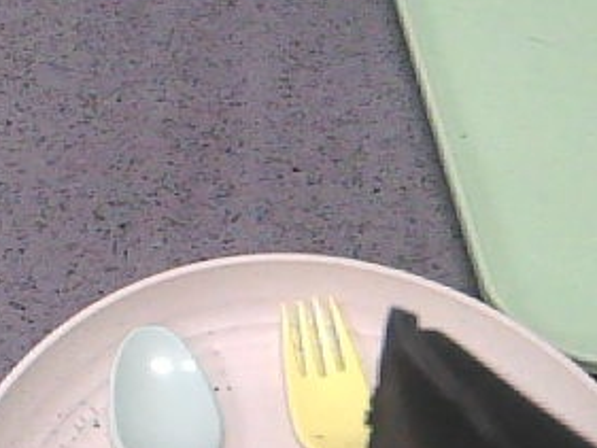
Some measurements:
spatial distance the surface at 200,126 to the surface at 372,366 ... 132 millimetres
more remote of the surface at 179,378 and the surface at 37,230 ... the surface at 37,230
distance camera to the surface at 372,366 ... 338 millimetres
